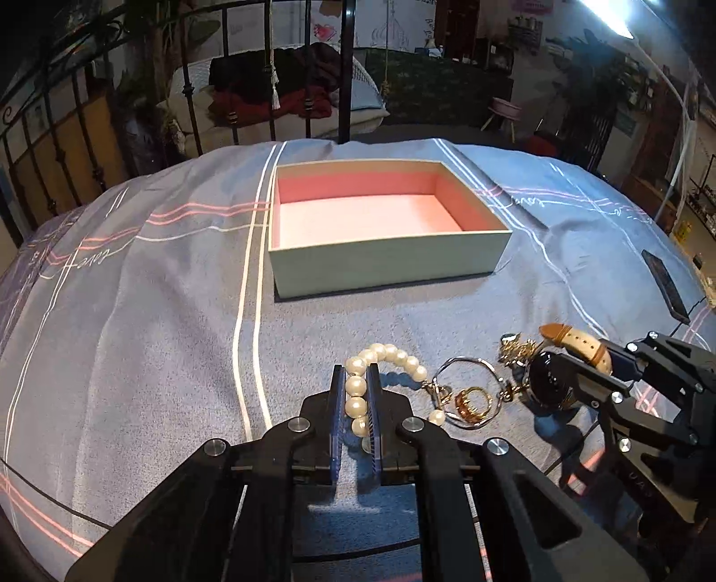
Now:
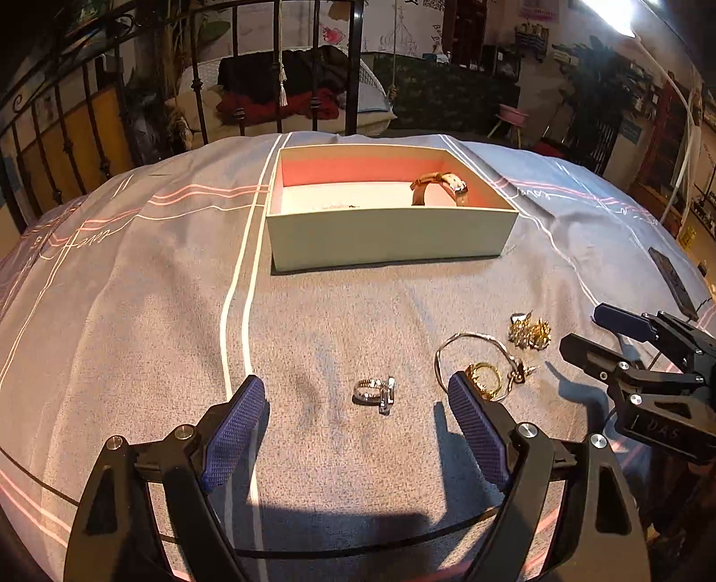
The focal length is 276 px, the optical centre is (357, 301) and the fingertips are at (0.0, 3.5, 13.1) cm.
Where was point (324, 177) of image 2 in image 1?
[321, 192]
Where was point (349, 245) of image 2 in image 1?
[350, 273]
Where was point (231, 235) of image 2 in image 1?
[232, 259]
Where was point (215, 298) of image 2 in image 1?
[224, 330]
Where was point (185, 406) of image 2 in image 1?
[207, 434]
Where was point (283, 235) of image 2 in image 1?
[286, 267]
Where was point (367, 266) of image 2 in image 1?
[366, 290]
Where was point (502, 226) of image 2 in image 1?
[495, 246]
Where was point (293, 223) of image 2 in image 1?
[296, 255]
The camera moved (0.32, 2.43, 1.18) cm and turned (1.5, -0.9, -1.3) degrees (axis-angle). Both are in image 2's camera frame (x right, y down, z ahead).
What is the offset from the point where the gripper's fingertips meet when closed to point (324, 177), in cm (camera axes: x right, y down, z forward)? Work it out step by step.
In image 1: (321, 192)
Lens distortion: too large to triangulate
Estimated depth ≈ 29.1 cm
Right of the camera ≈ -3.7 cm
Down from the camera ≈ -14.3 cm
From the fingertips = (right, down, depth) - fingertips = (-3.7, -14.3, 29.1) - (0.0, 3.5, 13.1) = (-3.7, -17.8, 16.0) cm
Between the fingers? no
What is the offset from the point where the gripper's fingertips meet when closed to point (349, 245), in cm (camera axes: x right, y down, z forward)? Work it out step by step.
In image 1: (350, 273)
Lens distortion: small
Without the rotation = (350, 273) rotated by (-1.5, 0.9, 1.3) degrees = (355, 280)
Disparity in y = 280 - 245 = 35 px
Pixels from centre = 280 - 301 = -21 px
Depth = (focal length × move down - pixels from centre × move ahead) / disparity = (276 × 2.43 - (-21) × 1.18) / 35 = (670.68 - (-24.78)) / 35 = 695.46 / 35 = 19.9 cm
Right of the camera = (x - centre x) × depth / focal length = (349 - 357) × 19.9 / 276 = -0.6 cm
Down from the camera = (y - centre y) × depth / focal length = (245 - 301) × 19.9 / 276 = -4.0 cm
From the fingertips = (right, down, depth) - fingertips = (-0.6, -4.0, 19.9) - (0.0, 3.5, 13.1) = (-0.6, -7.5, 6.8) cm
Between the fingers? no
